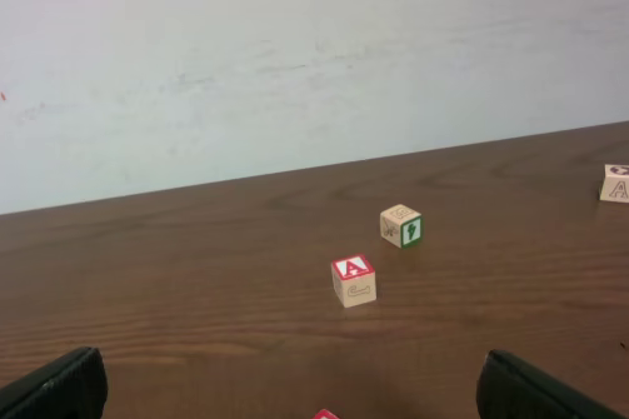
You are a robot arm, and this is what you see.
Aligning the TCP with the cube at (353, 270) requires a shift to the right.
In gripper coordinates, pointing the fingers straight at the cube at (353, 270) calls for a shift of 5.5 cm right and 11.4 cm down.
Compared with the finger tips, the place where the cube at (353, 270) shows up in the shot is higher.
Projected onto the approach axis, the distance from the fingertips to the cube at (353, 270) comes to 22.1 cm.
